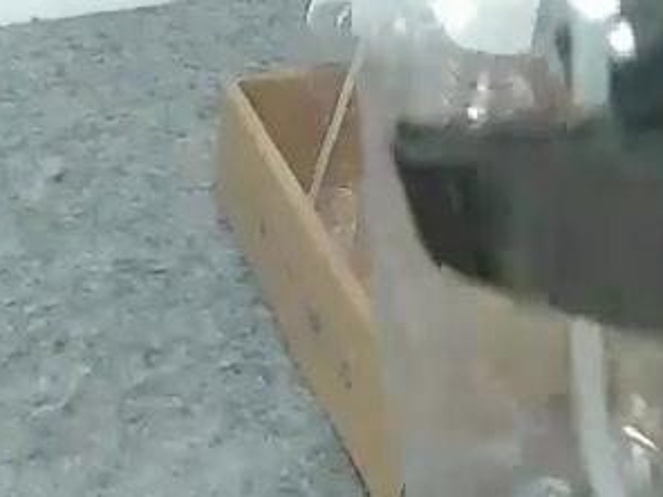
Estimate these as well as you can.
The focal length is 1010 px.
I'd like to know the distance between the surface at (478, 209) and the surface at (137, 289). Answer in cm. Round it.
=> ~21cm
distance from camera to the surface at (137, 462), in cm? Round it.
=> ~25cm
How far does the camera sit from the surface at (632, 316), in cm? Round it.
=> ~8cm
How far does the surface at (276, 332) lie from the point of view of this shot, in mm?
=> ~284mm
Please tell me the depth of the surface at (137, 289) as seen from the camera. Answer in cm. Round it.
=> ~29cm
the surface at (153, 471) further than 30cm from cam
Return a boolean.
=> false
